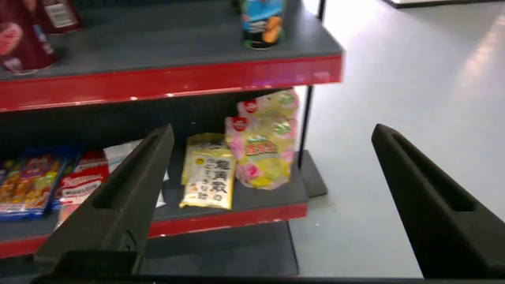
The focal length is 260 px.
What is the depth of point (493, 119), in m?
1.831
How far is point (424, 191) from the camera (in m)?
0.086
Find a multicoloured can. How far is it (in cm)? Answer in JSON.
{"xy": [263, 22], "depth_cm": 35.9}
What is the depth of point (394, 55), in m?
2.322
